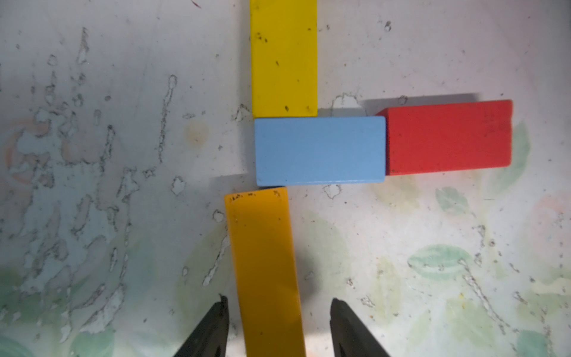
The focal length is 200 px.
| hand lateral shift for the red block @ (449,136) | 3.0 in right |
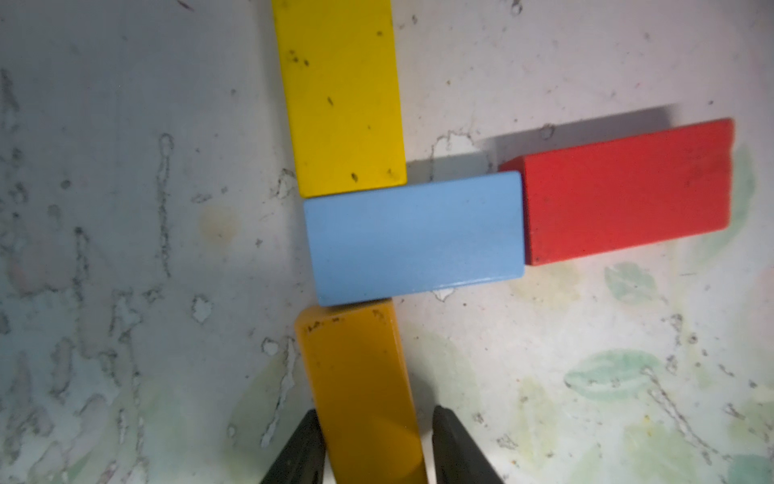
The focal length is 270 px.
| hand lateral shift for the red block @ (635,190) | 2.8 in right |
